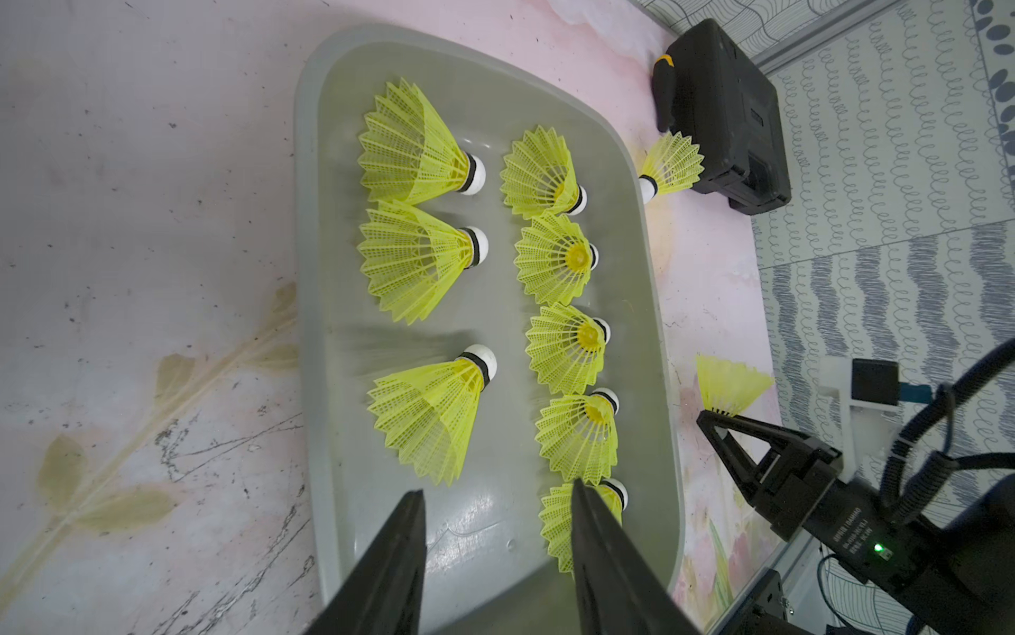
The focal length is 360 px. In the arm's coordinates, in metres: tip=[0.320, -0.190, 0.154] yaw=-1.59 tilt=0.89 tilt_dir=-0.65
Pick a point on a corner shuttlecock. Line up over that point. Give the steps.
Corner shuttlecock: at (541, 188)
Going straight down, the gripper lands at: (360, 448)
Gap right in the image ≈ 0.113 m
Gap up in the image ≈ 0.173 m
Image right, in the arm's axes = (cos(yaw), sin(yaw)) = (cos(-1.59), sin(-1.59)) = (-0.019, -1.000)
Image up, in the arm's axes = (-sin(yaw), cos(yaw)) = (1.000, -0.019)
Move = gap right × image right + gap up × image up = 0.113 × (-0.019, -1.000) + 0.173 × (1.000, -0.019) = (0.171, -0.116) m
New position = tip + move = (0.320, -0.190) + (0.171, -0.116) = (0.491, -0.306) m
Distance to move = √(0.171² + (-0.116)²) = 0.207 m
Lined up before moving (within 0.02 m)? 0.207 ≥ 0.02, so no
